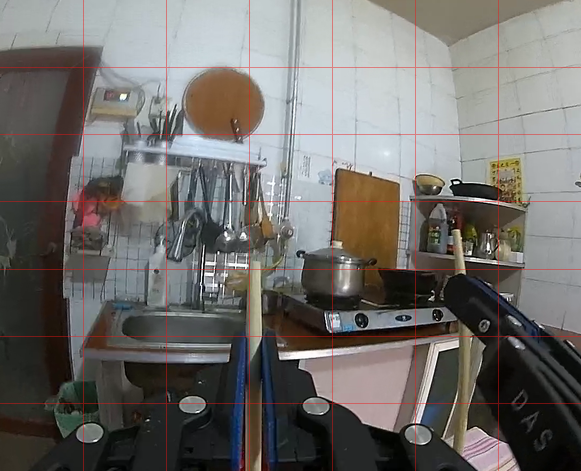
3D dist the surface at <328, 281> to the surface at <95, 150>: 1077 millimeters
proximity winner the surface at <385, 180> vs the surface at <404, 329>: The surface at <404, 329>
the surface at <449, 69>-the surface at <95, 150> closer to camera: The surface at <95, 150>
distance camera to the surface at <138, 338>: 834 millimeters
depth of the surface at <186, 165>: 1275 millimeters
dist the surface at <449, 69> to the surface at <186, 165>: 2146 millimeters
